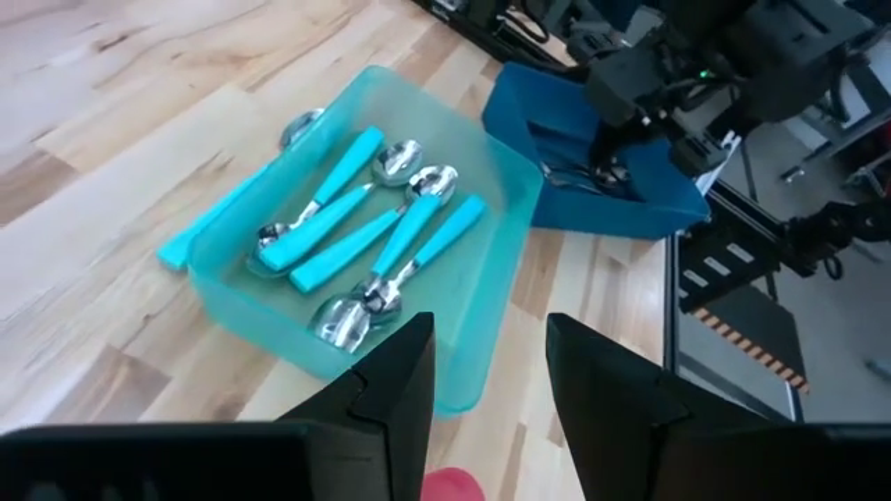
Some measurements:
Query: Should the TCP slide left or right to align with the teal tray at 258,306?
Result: left
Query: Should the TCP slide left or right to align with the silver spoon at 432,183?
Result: left
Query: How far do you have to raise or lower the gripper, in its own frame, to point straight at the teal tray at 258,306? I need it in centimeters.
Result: down by 5.7 cm
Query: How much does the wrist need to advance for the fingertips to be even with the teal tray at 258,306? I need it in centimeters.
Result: approximately 12.7 cm
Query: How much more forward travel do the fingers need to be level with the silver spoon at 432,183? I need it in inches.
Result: approximately 12.5 in
